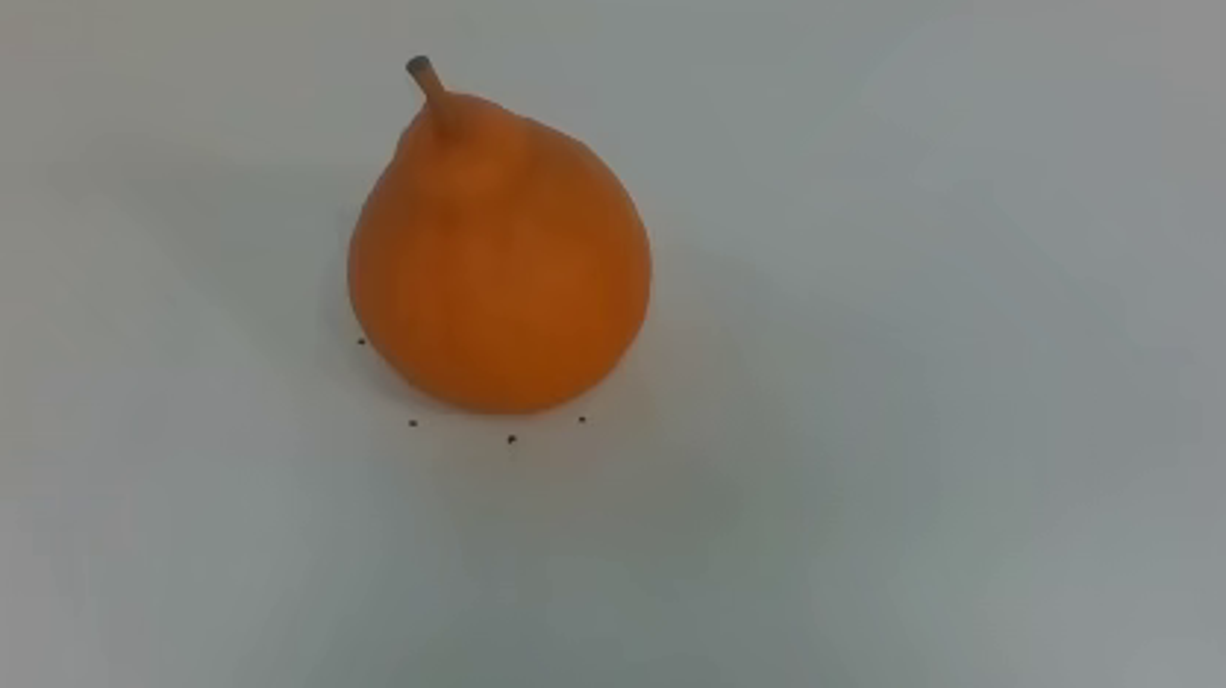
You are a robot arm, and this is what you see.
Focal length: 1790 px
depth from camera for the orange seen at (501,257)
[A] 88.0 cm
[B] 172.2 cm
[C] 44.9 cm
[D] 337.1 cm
C
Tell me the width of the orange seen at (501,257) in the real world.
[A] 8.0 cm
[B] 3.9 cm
A
